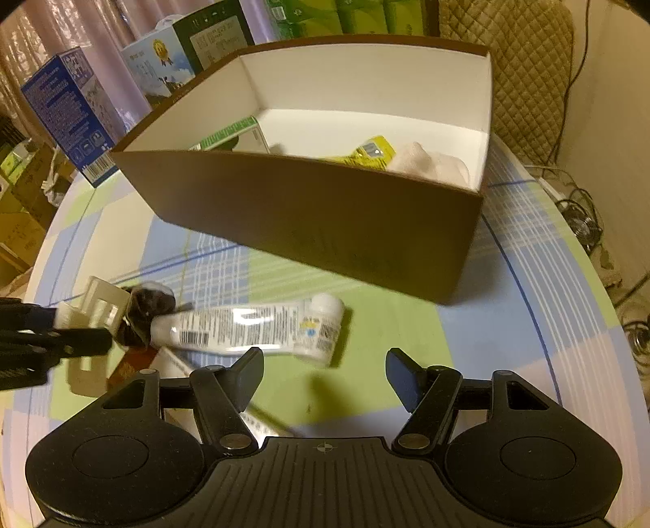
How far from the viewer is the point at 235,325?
233 mm

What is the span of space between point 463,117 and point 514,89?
426mm

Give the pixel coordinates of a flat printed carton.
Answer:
[254, 424]

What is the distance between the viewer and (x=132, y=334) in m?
0.215

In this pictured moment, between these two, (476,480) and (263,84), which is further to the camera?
(263,84)

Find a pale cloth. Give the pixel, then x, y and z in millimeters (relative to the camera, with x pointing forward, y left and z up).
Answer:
(427, 166), at (197, -73, 82)

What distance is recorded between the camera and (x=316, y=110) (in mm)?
385

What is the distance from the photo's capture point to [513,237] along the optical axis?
0.751 ft

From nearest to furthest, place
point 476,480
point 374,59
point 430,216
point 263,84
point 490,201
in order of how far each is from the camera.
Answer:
point 476,480
point 430,216
point 490,201
point 374,59
point 263,84

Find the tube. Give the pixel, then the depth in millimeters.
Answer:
(240, 329), 231 millimeters

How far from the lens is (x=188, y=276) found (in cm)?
28.4

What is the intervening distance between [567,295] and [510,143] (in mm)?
641

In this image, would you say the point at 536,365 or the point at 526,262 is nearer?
the point at 536,365

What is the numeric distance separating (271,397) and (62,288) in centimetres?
38.4

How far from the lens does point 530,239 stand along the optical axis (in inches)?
8.82

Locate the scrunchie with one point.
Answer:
(148, 310)

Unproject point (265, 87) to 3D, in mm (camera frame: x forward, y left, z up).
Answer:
(378, 87, 287)

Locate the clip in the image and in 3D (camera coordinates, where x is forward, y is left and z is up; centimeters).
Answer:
(101, 308), at (16.7, 15.2, -1.8)

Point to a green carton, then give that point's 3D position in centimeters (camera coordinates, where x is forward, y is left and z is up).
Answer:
(228, 137), at (29.5, 10.5, 15.8)

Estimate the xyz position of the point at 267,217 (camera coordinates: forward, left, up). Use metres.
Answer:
(0.217, 0.042, 0.047)

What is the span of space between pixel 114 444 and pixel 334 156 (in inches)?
12.87

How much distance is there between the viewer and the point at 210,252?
0.292 meters

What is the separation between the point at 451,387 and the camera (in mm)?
80
